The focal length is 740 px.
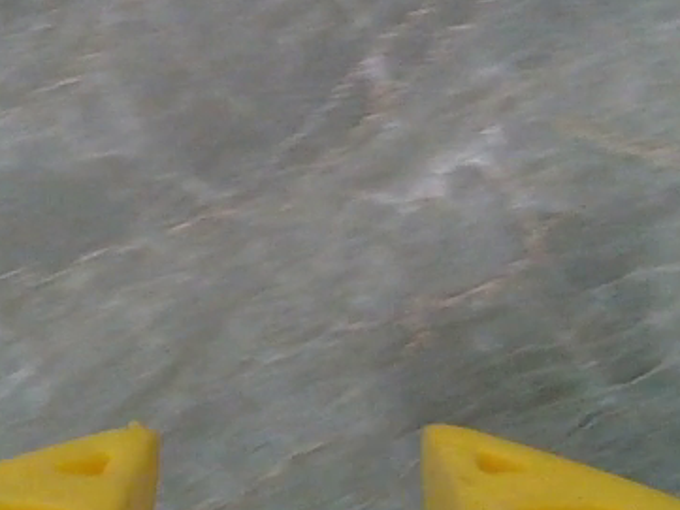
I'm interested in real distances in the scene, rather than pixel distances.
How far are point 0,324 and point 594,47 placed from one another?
17.0 cm

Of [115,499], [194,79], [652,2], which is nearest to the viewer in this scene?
[115,499]

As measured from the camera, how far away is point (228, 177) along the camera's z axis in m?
0.183

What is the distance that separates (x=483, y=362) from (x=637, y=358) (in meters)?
0.031

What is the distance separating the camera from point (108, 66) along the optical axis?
0.635 ft

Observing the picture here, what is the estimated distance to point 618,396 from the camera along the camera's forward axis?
0.521 feet

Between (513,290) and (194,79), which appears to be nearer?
(513,290)

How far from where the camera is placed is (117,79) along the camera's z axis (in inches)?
7.59

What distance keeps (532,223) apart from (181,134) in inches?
3.52

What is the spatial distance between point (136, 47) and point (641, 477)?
157 mm

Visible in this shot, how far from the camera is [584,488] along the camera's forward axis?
77 millimetres

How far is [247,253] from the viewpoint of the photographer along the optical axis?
0.182 m

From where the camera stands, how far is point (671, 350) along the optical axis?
15.6 centimetres

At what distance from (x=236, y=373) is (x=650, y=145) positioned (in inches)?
4.25

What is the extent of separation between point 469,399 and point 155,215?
90mm

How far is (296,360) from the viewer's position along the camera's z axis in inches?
7.05

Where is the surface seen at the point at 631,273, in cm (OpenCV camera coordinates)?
(6.0, 0.4, 15.7)

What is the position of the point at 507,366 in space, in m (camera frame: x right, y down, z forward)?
(0.036, 0.024, 0.165)

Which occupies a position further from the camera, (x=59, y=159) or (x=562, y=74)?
(x=59, y=159)

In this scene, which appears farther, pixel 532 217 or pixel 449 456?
pixel 532 217

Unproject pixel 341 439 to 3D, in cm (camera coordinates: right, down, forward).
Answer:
(0.0, 4.2, 17.6)

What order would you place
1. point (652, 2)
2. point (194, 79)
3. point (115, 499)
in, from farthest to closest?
point (194, 79) → point (652, 2) → point (115, 499)

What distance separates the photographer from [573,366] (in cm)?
16.1
